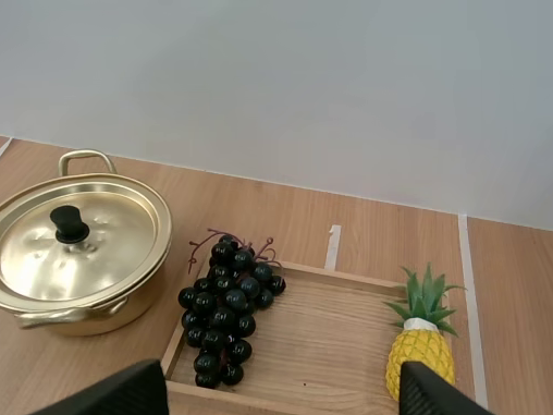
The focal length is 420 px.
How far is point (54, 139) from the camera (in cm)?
55.8
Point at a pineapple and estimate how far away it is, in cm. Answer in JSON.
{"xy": [420, 342], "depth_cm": 36.3}
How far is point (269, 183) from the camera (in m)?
0.564
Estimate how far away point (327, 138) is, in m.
0.504
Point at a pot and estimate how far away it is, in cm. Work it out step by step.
Position in the image: (74, 249)
Edges: (6, 309), (156, 192)
Span in pixels = sqrt((156 - 6)^2 + (309 - 192)^2) = 190 px
Physical span ≈ 16.4 cm
Depth = focal length * physical span / span in pixels = 420 * 16.4 / 190 = 36.3 cm
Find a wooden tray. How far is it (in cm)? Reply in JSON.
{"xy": [321, 342], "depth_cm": 41.5}
